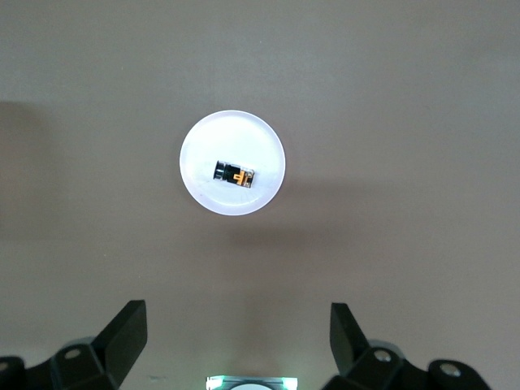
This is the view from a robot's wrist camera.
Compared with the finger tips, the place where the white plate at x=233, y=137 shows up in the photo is higher.
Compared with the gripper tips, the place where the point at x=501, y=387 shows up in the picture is lower.
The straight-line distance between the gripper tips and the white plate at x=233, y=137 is 16.4 in.
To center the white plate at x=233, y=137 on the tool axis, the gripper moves 1.4 in left and 4.6 in up.
